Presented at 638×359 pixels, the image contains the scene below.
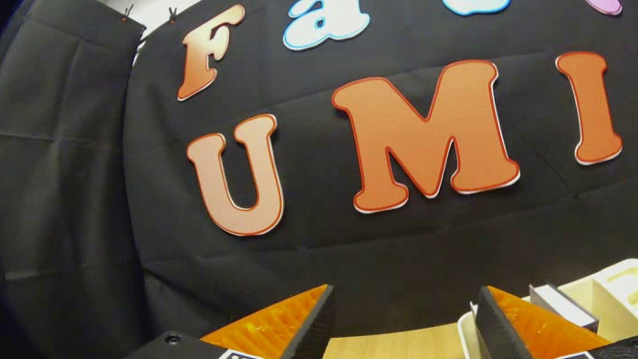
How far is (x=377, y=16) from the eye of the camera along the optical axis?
0.583 meters

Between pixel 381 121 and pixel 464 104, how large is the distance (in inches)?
7.06

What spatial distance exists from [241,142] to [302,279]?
415 millimetres

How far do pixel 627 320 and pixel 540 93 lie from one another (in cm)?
55.0

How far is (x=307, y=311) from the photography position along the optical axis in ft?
0.413

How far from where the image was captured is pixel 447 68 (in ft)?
1.749

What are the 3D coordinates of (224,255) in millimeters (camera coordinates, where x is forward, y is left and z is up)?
(776, 277, -236)

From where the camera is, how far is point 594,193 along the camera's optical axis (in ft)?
1.459

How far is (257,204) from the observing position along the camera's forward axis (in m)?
0.725

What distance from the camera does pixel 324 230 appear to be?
668 mm

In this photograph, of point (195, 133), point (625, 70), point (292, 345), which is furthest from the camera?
point (195, 133)

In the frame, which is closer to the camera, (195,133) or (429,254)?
(429,254)

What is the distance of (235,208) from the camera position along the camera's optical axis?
0.749m

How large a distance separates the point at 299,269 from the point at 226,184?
311mm

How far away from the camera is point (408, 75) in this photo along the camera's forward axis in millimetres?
564

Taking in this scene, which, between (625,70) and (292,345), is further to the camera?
(625,70)

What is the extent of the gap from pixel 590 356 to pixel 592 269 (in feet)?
2.483

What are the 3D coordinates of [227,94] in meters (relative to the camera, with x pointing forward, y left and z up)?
(0.742, 0.261, 0.253)

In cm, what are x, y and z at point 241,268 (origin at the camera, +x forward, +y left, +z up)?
(76.2, 22.8, -27.1)

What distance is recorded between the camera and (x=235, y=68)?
732 mm

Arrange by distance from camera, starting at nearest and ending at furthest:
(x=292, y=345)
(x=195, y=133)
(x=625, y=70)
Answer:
(x=292, y=345) → (x=625, y=70) → (x=195, y=133)

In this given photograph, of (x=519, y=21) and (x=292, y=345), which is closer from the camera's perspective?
(x=292, y=345)

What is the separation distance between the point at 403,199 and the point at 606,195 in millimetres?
504
